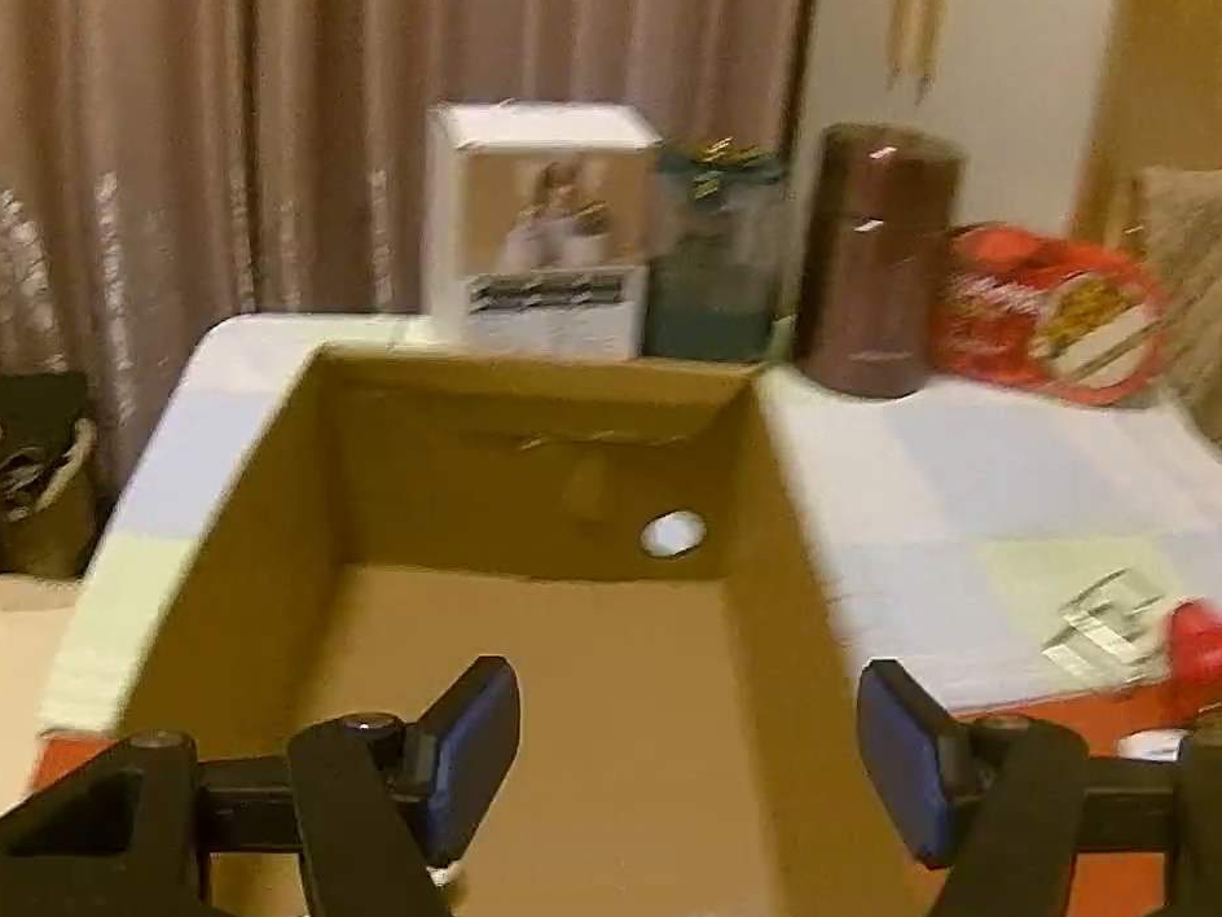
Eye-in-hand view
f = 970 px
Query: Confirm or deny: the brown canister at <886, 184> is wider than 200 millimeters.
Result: nope
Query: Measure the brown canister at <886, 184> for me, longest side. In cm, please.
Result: About 20.2 centimeters, I think.
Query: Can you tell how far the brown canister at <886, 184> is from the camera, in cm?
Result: 66.3 centimeters.
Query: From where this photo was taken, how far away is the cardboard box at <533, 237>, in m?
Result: Around 0.617 meters.
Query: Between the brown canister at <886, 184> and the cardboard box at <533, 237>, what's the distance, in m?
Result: Roughly 0.251 meters in a straight line.
